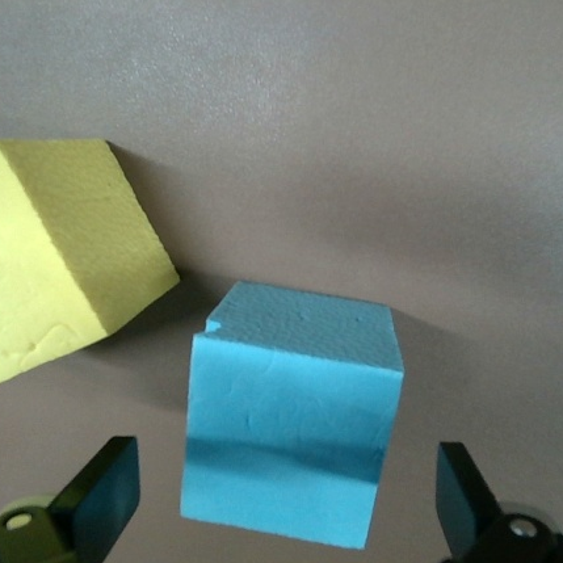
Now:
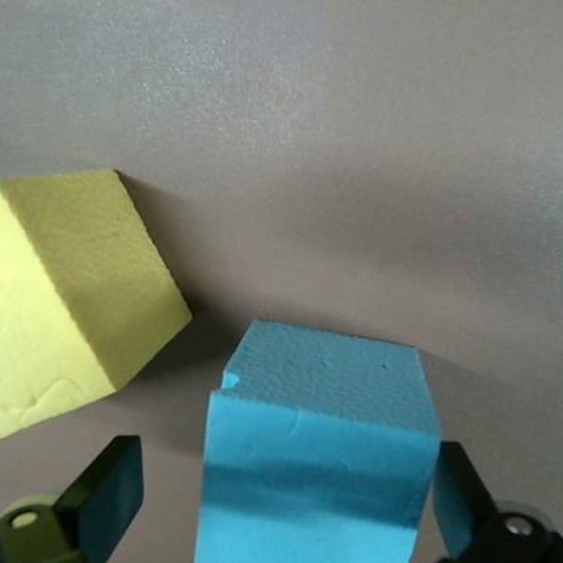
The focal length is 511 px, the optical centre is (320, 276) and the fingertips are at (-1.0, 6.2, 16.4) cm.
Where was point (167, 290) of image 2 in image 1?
[155, 253]
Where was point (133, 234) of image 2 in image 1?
[123, 200]
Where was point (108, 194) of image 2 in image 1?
[99, 162]
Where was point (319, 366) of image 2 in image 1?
[296, 318]
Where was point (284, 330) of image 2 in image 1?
[265, 289]
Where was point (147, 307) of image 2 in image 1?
[137, 266]
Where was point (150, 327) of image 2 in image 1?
[140, 283]
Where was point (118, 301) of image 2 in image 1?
[110, 257]
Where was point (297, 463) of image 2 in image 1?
[273, 399]
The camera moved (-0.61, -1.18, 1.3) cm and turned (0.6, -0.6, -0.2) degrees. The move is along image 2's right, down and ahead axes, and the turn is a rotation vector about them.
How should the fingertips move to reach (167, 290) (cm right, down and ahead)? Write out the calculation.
Same point in image 1: (155, 253)
Lens distortion: small
Corrected for the turn = (155, 253) rotated by (-0.6, 0.6, 0.2) degrees = (161, 258)
Shift in y = 258 - 290 = -32 px
Pixels from centre = 258 - 276 = -18 px
Depth = (focal length * move down - pixels from centre * move ahead) / shift = (511 * (-1.18) - (-18) * 1.3) / (-32) = (-602.98 - (-23.4)) / (-32) = -579.58 / (-32) = 18.1 cm
Right of the camera = (x - centre x) * depth / focal length = (167 - 320) * 18.1 / 511 = -5.4 cm
Down from the camera = (y - centre y) * depth / focal length = (290 - 276) * 18.1 / 511 = 0.5 cm
Offset = (right, down, depth) - fingertips = (-5.4, 0.5, 18.1) - (-1.0, 6.2, 16.4) = (-4.4, -5.7, 1.7) cm
Would closing now pinch that exact spot? no
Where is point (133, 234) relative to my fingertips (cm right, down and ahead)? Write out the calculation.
Same point in image 1: (123, 200)
Lens distortion: small
Corrected for the turn = (123, 200) rotated by (-0.6, 0.6, 0.2) degrees = (130, 205)
Shift in y = 205 - 234 = -29 px
Pixels from centre = 205 - 276 = -71 px
Depth = (focal length * move down - pixels from centre * move ahead) / shift = (511 * (-1.18) - (-71) * 1.3) / (-29) = (-602.98 - (-92.3)) / (-29) = -510.68 / (-29) = 17.6 cm
Right of the camera = (x - centre x) * depth / focal length = (133 - 320) * 17.6 / 511 = -6.4 cm
Down from the camera = (y - centre y) * depth / focal length = (234 - 276) * 17.6 / 511 = -1.4 cm
Offset = (right, down, depth) - fingertips = (-6.4, -1.4, 17.6) - (-1.0, 6.2, 16.4) = (-5.4, -7.6, 1.2) cm
Would closing now pinch that exact spot? no
